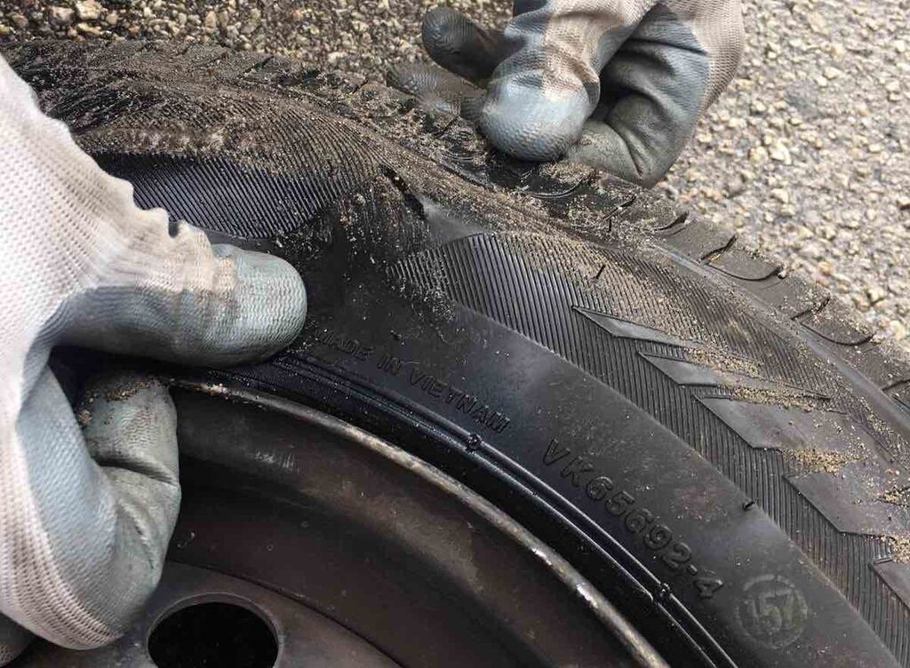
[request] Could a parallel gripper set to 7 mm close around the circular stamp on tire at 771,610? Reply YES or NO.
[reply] NO
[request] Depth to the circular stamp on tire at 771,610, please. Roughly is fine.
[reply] 0.34 m from the camera.
